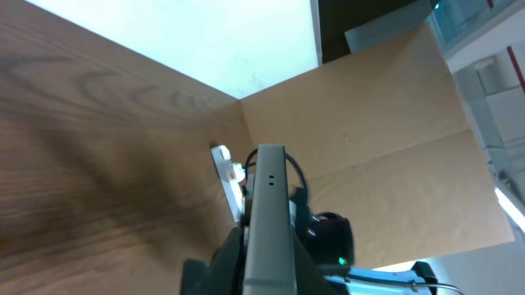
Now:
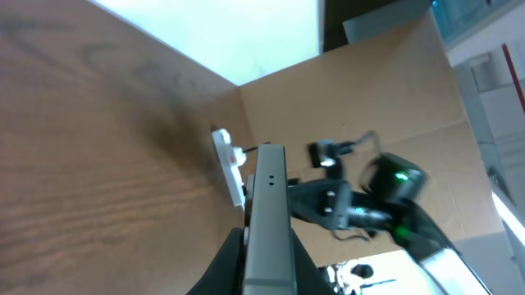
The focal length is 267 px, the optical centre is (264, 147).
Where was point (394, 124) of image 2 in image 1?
[396, 134]
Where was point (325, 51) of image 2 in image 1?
[324, 62]
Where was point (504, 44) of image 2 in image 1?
[509, 47]
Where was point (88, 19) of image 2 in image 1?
[84, 48]
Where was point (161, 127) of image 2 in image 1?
[158, 148]
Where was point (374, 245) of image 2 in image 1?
[380, 256]
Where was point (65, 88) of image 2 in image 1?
[60, 119]
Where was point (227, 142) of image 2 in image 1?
[227, 158]
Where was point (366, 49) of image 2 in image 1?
[364, 60]
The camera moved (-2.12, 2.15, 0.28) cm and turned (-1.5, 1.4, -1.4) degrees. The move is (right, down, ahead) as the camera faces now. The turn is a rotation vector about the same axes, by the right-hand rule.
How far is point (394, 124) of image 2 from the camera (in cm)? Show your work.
In image 1: (396, 134)
Lens distortion: small
With the camera's turn undone = (396, 134) rotated by (1.5, -1.4, 1.4) degrees = (389, 130)
Shift in y = 130 − 124 = 6 px, too small to triangulate
Estimated depth ≈ 97.9 cm
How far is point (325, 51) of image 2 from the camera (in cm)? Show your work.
In image 1: (324, 62)
Lens distortion: small
With the camera's turn undone = (324, 62) rotated by (1.5, -1.4, 1.4) degrees = (320, 56)
Shift in x = 320 − 325 = -5 px, too small to triangulate
Estimated depth ≈ 104.2 cm
